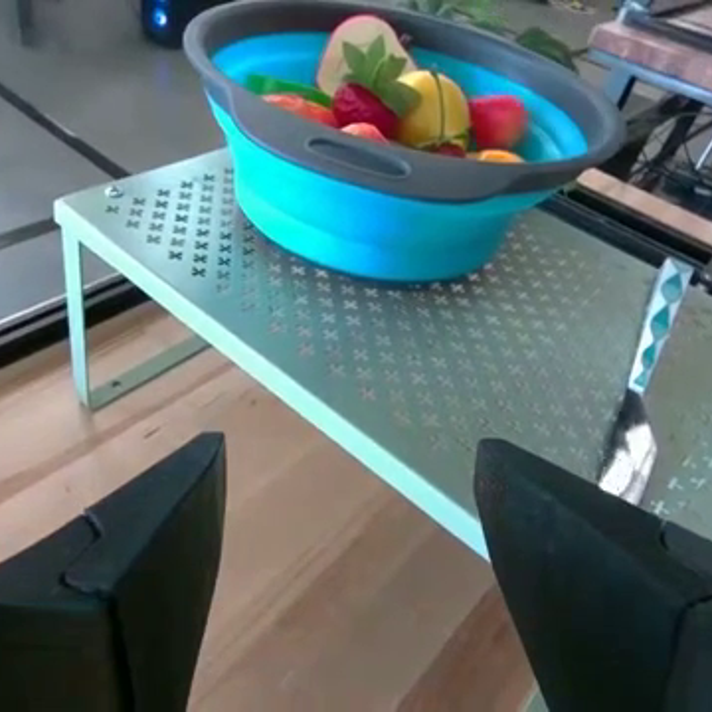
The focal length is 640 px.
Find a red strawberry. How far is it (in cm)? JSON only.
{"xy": [358, 107], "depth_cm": 28.6}
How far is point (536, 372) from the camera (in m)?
0.27
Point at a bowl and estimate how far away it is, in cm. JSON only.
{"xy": [394, 214], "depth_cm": 24.9}
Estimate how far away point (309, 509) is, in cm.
38.5
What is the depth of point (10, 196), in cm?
214.1
